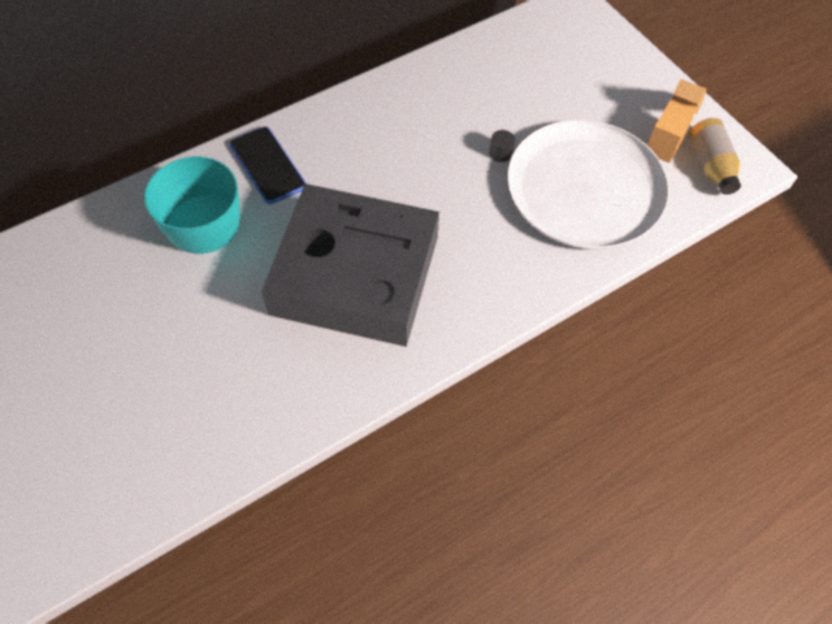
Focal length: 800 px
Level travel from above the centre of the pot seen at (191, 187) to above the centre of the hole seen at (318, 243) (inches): 7.6
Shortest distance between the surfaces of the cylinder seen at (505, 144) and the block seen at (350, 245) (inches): 6.7
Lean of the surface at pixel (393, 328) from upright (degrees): 1
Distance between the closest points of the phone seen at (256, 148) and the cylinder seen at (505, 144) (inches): 11.3
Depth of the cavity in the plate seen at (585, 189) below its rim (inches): 0.7
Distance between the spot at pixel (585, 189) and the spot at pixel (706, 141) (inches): 7.7
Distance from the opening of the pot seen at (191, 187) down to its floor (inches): 2.9
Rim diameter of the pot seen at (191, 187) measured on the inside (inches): 4.8
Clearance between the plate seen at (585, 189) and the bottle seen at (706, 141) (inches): 2.4
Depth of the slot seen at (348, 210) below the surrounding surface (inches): 0.5
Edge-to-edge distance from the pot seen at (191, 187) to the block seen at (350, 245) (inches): 3.1
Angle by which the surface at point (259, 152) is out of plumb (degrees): 90
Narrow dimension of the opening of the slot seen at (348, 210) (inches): 0.6
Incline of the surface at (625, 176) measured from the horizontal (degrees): 0
